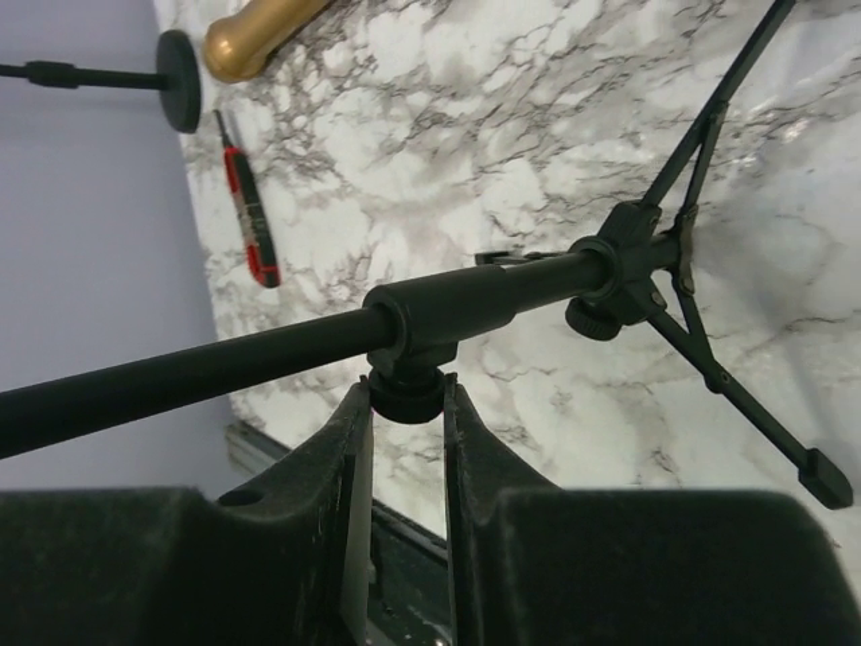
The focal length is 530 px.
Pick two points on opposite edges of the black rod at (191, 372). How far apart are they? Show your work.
Physical size ≈ 1.0 cm
Endpoints: (185, 350), (199, 399)
Size in the image = sqrt((199 - 185)^2 + (399 - 350)^2) = 51 px
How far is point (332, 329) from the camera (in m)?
0.120
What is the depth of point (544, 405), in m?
0.304
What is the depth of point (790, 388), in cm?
20.6
